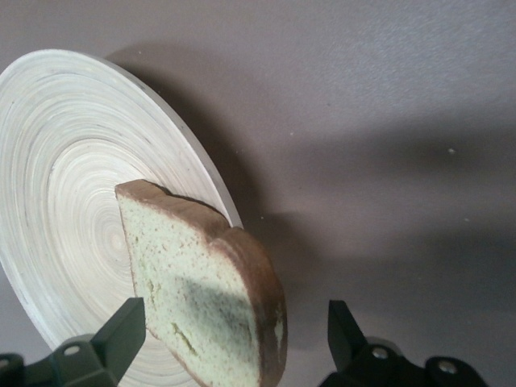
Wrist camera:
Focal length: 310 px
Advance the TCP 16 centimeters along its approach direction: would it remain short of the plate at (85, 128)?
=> no
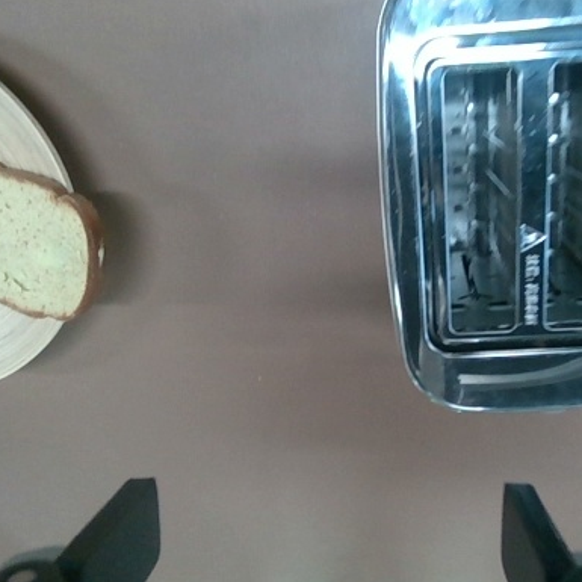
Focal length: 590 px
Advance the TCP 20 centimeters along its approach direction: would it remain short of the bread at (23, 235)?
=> yes
